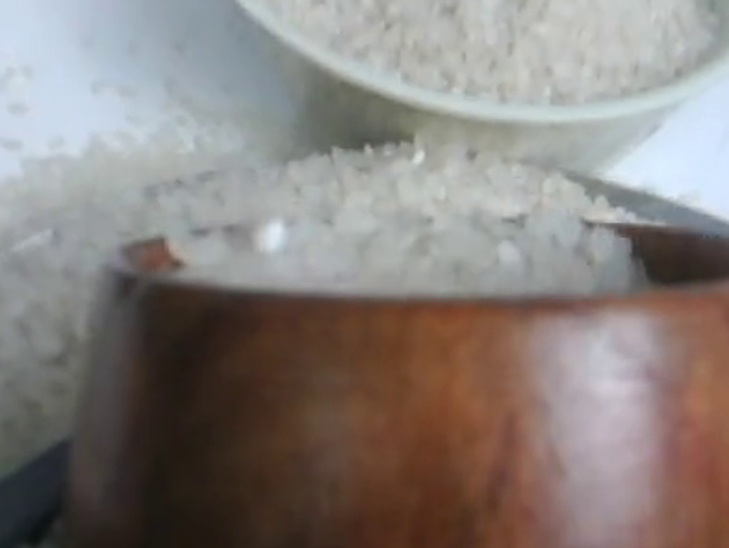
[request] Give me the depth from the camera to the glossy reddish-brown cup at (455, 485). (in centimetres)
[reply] 6.4 centimetres.
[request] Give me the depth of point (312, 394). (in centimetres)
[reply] 6.6 centimetres.
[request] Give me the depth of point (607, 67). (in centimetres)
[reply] 19.8 centimetres.
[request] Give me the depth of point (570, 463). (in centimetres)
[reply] 6.5 centimetres.
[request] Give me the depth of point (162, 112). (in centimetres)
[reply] 23.3 centimetres.
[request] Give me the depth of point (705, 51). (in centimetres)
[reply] 20.6 centimetres.
